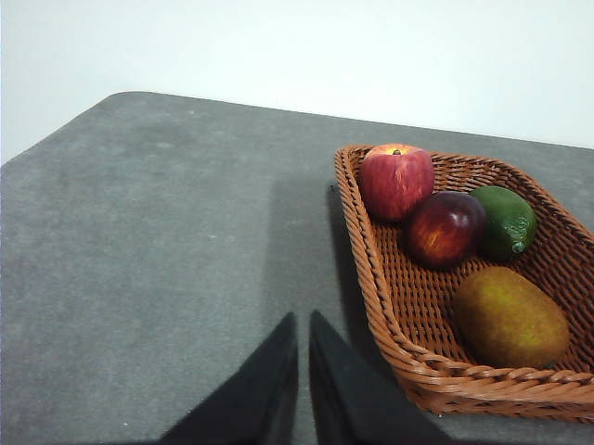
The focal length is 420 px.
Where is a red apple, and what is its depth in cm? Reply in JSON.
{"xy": [396, 181], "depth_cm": 36.8}
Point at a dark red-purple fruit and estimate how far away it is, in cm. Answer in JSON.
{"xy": [445, 229], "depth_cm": 32.3}
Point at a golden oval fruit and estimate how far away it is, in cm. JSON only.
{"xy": [510, 319], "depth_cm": 24.8}
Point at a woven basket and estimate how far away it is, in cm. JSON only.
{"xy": [371, 269], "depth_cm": 25.5}
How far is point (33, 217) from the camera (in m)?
0.36
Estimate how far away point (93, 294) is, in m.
0.29
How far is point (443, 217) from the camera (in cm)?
32.6
